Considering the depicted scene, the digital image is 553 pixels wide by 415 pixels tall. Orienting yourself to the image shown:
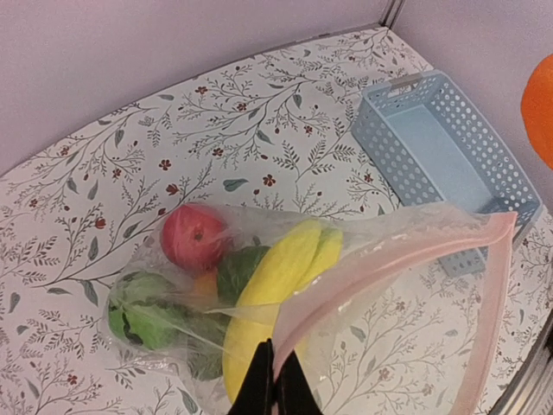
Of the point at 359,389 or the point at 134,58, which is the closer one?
the point at 359,389

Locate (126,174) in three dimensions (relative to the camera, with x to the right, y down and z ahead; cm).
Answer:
(-20.0, -4.1, 36.6)

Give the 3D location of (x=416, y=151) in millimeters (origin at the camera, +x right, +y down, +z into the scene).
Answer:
(233, -85, 437)

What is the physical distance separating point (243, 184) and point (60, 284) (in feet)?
0.90

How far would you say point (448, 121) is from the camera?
457mm

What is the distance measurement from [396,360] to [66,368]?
403 mm

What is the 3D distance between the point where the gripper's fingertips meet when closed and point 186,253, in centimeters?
20.5

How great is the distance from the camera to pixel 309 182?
0.39m

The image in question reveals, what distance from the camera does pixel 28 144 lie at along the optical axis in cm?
34.4

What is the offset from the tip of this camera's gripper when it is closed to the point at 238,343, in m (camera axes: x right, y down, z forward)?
(-0.025, 0.046, 0.097)

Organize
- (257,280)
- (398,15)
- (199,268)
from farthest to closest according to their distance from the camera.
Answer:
(398,15)
(199,268)
(257,280)

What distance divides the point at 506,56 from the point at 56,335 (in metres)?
0.90

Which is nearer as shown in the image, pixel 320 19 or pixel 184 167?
pixel 184 167

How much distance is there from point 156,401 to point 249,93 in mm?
445

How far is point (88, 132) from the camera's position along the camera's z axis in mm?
386

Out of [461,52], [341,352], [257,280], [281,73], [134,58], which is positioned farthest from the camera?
[461,52]

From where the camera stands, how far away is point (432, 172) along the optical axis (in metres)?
0.43

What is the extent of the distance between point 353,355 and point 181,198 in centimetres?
28.6

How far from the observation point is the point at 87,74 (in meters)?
0.33

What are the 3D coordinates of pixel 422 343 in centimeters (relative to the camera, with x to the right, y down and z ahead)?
(19.1, 17.9, 31.7)

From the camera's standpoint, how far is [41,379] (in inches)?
9.49

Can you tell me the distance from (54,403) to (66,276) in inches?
6.59

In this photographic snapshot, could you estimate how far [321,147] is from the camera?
0.42m

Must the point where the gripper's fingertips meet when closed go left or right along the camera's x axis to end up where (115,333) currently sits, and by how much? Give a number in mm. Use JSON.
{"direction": "left", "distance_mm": 151}

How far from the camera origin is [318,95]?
462 millimetres

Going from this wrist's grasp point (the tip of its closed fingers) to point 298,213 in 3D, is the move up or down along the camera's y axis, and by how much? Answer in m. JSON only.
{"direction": "up", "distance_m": 0.040}

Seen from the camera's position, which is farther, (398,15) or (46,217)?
(398,15)
